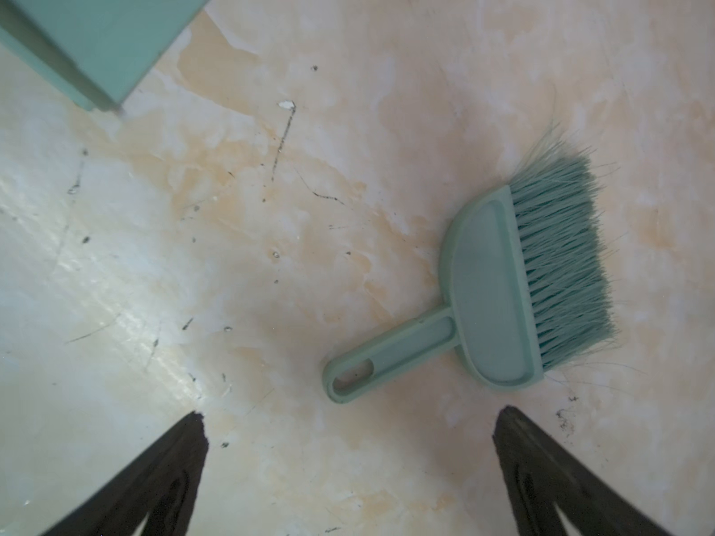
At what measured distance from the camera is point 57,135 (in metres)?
0.109

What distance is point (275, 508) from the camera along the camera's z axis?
0.162 m

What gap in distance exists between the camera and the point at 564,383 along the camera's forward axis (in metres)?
0.223

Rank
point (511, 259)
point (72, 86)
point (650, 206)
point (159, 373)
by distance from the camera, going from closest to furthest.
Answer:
point (72, 86)
point (159, 373)
point (511, 259)
point (650, 206)

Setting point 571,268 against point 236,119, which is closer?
point 236,119

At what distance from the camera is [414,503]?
0.193 metres

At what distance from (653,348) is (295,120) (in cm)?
31.7

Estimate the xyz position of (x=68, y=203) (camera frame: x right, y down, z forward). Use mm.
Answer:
(-113, -24, 113)

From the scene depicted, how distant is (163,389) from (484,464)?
0.199m

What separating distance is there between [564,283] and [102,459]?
0.870 feet

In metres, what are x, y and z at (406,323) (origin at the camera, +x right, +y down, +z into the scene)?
(0.027, 0.029, 0.172)

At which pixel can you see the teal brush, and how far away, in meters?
(513, 287), 0.192 meters

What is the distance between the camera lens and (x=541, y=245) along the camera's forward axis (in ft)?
0.629

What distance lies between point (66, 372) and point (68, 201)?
0.213ft

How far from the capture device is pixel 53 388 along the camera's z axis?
0.121 metres

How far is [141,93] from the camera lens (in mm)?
116

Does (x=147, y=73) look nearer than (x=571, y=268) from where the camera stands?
Yes

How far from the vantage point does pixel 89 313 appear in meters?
0.121
